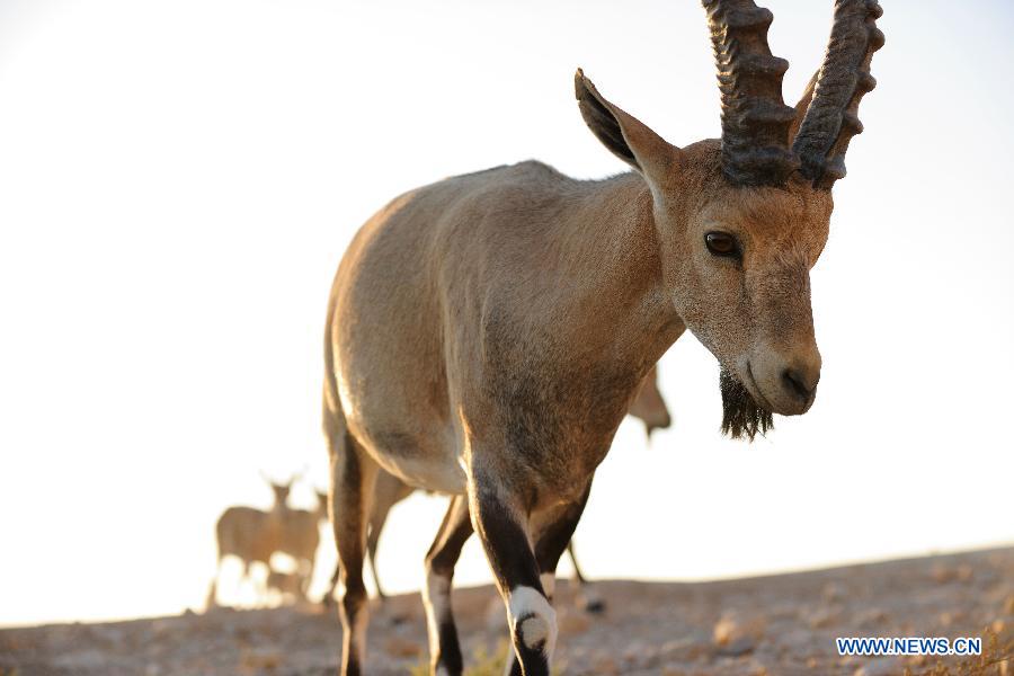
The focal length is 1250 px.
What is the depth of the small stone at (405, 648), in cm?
933.6
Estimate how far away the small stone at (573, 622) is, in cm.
1051.6
